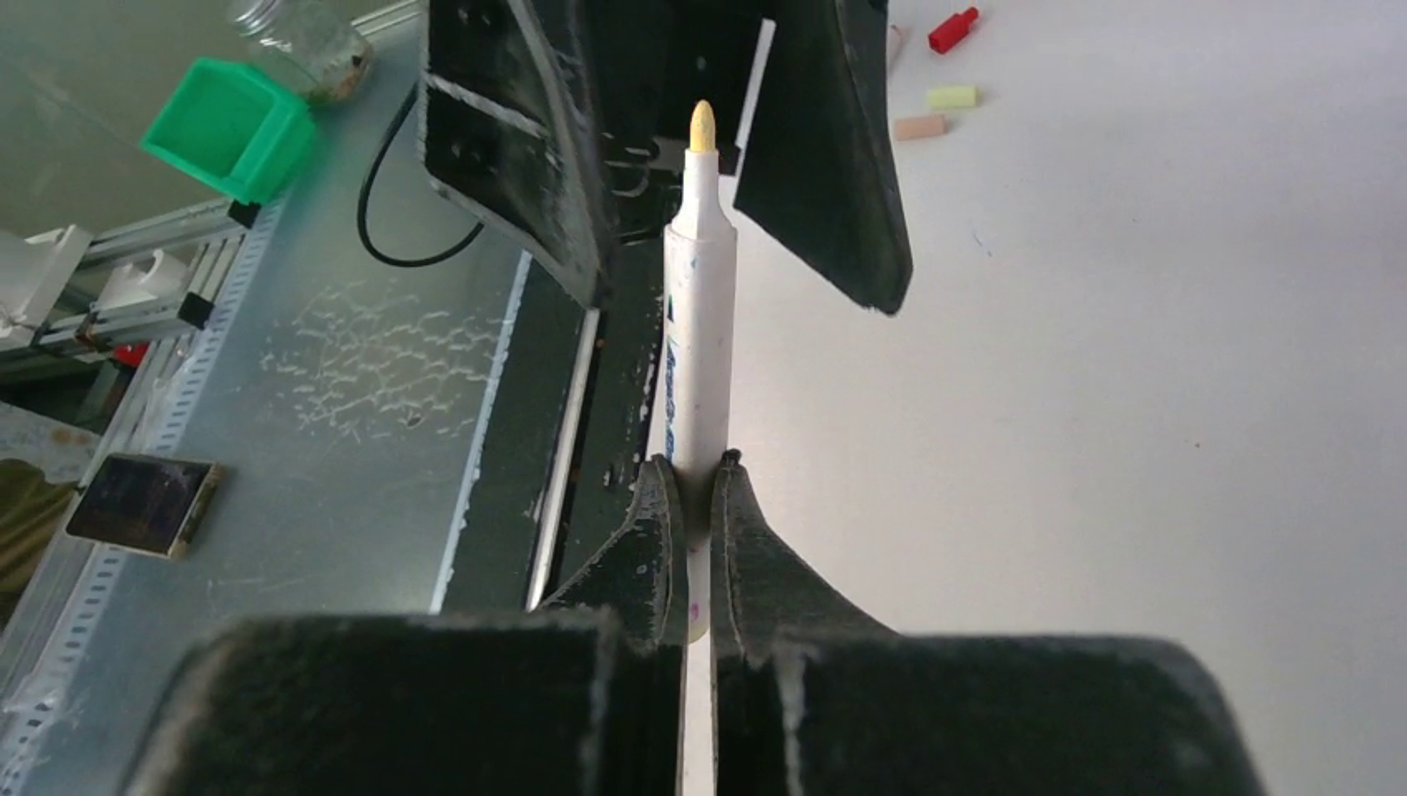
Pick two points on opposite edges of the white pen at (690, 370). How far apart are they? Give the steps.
Actual span ≈ 1.2 cm
Edges: (664, 370), (730, 370)
Apparent span = 730 − 664 = 66 px
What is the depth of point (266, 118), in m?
0.71
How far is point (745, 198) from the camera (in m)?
0.21
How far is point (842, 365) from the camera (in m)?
0.40
